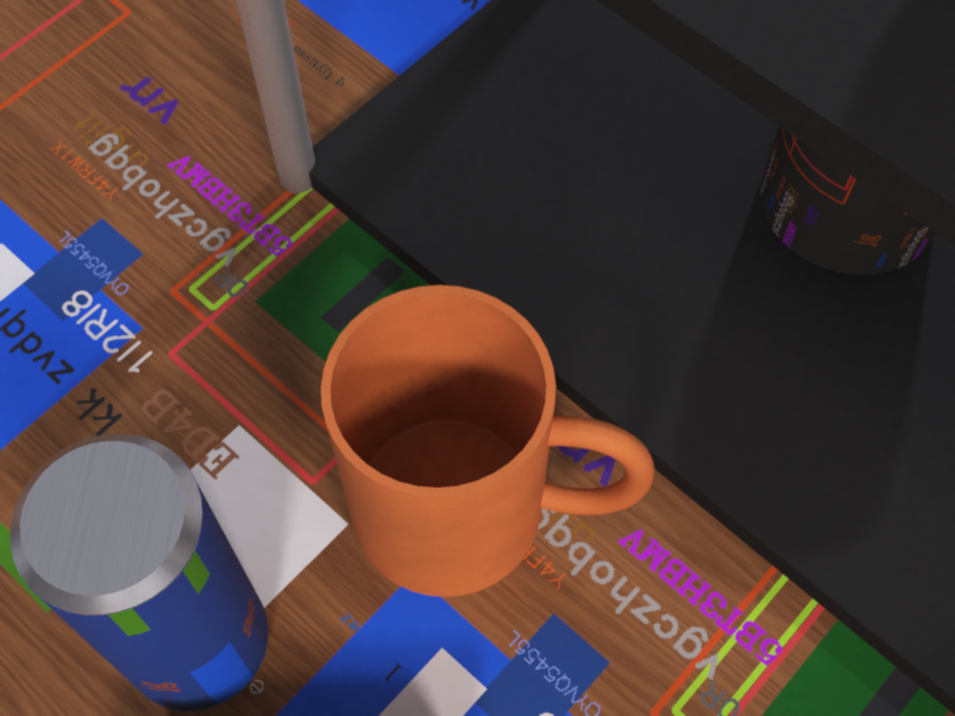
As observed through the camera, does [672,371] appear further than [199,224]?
No

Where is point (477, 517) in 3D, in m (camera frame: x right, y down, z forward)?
(0.000, 0.051, 0.407)

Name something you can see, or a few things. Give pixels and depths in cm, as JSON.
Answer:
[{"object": "mug", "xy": [456, 425], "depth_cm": 50.6}]

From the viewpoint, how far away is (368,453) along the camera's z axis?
491 millimetres

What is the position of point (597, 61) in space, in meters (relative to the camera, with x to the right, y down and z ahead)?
(0.054, -0.134, 0.579)

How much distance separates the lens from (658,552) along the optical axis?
48.6cm

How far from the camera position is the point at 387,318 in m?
0.42

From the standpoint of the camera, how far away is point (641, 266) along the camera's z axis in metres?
0.53

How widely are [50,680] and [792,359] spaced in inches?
12.10

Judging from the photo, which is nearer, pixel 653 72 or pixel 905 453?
pixel 905 453

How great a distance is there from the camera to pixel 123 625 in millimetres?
355

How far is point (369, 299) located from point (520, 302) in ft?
0.21

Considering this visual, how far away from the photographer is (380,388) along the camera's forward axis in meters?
0.46

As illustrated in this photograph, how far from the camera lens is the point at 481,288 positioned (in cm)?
52.5

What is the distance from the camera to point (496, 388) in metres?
0.47

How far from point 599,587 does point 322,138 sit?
0.751ft

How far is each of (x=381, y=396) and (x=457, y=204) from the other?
114 millimetres

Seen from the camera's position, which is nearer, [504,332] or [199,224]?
[504,332]
